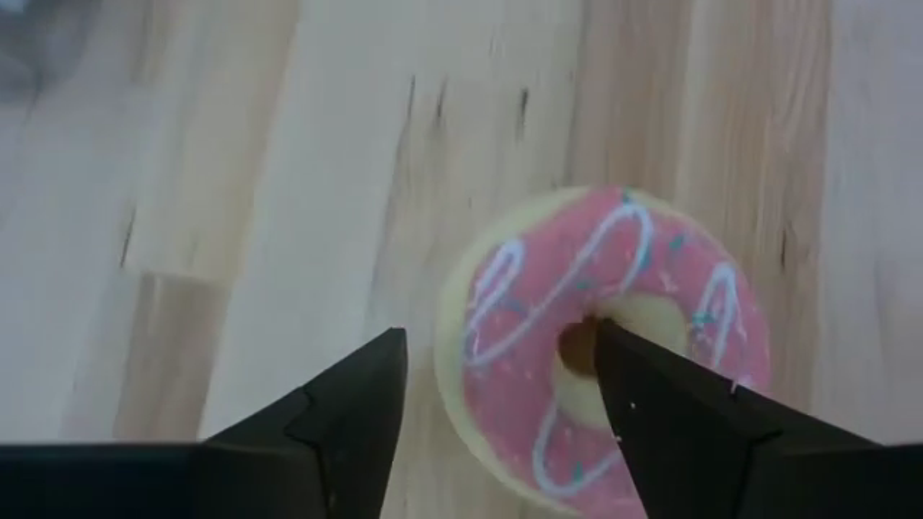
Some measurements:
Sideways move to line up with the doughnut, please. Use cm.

right: 2.1 cm

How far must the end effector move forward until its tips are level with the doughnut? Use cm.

0.9 cm

